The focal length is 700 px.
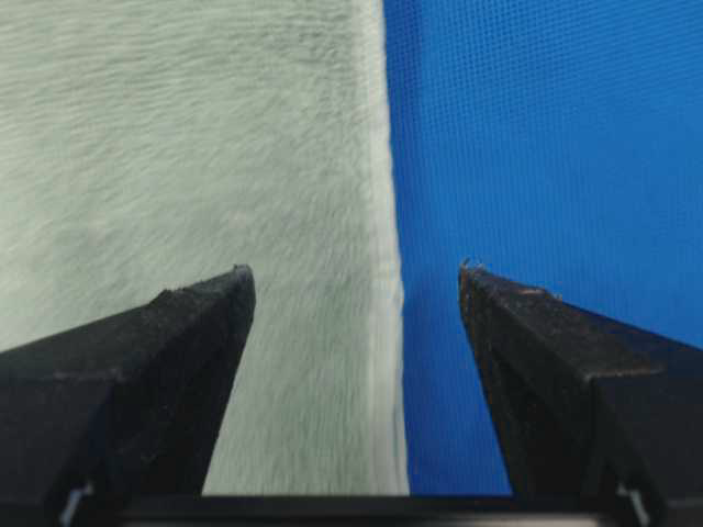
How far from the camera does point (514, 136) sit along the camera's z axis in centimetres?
18.0

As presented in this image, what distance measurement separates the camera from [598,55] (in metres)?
0.170

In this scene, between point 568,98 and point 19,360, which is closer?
point 19,360

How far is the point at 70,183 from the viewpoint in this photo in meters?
0.189

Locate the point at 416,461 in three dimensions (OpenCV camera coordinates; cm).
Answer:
(2.3, 6.1, 21.0)

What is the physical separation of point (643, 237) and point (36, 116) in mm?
163

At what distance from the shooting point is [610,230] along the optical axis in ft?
0.587

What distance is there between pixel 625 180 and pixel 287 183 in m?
0.086

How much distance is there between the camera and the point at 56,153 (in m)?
0.189

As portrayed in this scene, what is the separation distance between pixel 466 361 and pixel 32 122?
0.138 meters

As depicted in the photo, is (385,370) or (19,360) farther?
(385,370)

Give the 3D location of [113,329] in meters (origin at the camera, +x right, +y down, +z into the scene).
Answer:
(-0.036, 0.011, 0.111)

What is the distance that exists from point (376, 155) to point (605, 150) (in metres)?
0.058

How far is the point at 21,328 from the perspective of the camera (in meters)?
0.198

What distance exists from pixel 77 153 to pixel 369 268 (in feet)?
0.278

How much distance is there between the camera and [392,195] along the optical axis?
0.615 ft

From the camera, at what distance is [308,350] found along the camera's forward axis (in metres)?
0.197

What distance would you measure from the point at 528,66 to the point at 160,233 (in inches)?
4.12

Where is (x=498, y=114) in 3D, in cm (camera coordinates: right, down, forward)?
(4.1, -3.7, 18.0)

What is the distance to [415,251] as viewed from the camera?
0.639ft

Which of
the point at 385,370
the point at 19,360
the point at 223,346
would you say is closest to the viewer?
the point at 19,360

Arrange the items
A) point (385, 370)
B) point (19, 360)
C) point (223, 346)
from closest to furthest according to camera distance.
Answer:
point (19, 360)
point (223, 346)
point (385, 370)
